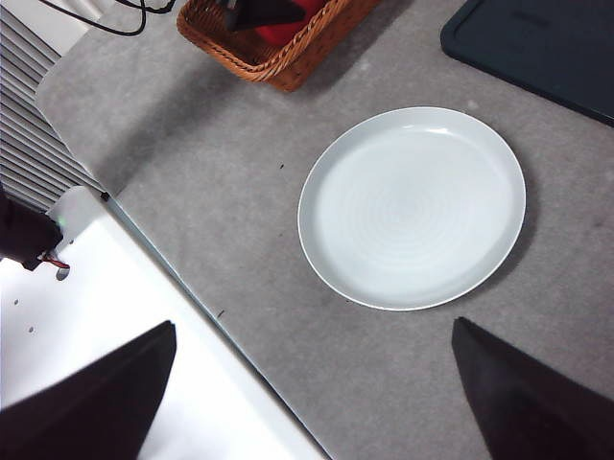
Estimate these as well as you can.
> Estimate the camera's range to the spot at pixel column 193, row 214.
About 46.3 cm
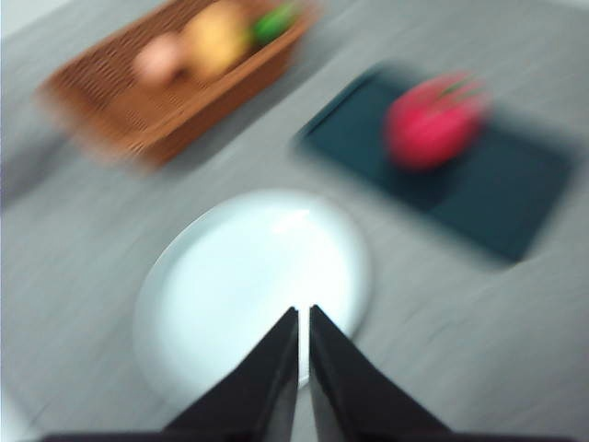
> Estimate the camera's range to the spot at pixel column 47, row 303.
About 39.0 cm
